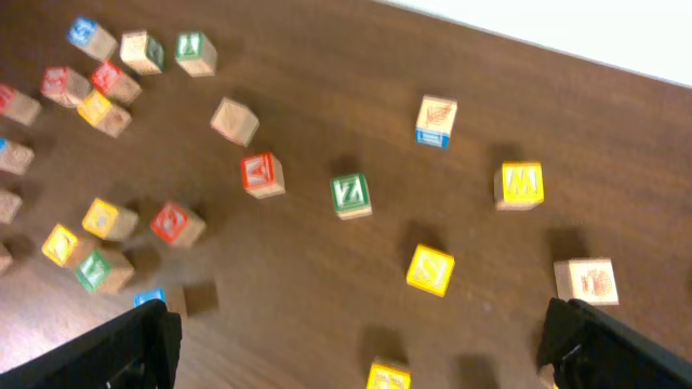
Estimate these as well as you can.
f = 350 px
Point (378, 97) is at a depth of 35.8 cm.
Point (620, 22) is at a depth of 28.5 cm.
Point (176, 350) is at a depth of 6.5 cm.
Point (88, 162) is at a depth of 39.9 cm.
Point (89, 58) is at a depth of 43.9 cm.
